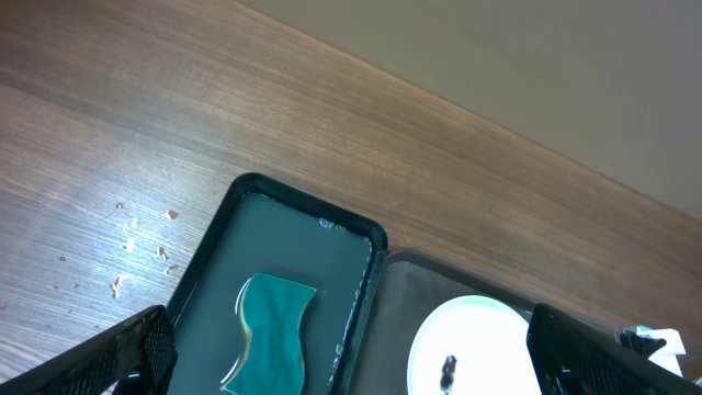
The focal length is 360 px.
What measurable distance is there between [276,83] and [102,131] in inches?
8.77

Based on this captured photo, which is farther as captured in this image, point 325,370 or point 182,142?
point 182,142

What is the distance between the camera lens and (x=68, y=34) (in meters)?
0.452

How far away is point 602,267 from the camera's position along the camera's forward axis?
521 millimetres

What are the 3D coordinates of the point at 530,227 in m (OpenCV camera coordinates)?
(0.260, 0.043, 0.515)

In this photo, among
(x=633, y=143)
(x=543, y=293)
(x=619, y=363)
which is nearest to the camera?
(x=619, y=363)

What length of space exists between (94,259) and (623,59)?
2.121 feet

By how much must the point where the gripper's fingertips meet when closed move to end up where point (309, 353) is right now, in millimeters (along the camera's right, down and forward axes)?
(-43, 130, 278)

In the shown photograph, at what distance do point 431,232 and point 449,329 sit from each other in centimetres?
12.3

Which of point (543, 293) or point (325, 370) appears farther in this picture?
point (543, 293)

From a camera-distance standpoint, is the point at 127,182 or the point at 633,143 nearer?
the point at 127,182

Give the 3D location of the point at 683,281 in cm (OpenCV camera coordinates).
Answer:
(52.0, 13.0, 55.0)

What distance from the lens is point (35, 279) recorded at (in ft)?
1.117

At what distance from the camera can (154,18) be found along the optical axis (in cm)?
49.5

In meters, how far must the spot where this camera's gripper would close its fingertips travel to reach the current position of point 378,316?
0.331

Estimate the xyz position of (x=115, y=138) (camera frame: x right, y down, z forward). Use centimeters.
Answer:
(-27.7, -7.0, 41.5)

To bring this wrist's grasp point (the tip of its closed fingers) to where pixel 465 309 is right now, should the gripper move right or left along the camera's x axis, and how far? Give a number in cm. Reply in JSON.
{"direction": "right", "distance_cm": 14.0}

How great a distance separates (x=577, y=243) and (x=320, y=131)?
0.413 metres

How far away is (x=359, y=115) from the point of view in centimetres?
51.6

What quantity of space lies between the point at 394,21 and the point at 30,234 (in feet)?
1.625

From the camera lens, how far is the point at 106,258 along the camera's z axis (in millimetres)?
363

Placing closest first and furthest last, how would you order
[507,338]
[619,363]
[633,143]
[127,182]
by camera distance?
[619,363] → [127,182] → [507,338] → [633,143]

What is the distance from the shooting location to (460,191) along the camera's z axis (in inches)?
20.04

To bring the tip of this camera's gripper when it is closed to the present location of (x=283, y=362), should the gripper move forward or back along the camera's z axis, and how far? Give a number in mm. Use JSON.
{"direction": "forward", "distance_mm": 246}

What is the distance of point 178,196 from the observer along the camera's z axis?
0.406 meters

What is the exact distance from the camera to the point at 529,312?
0.462 metres

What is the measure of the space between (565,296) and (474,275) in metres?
0.144
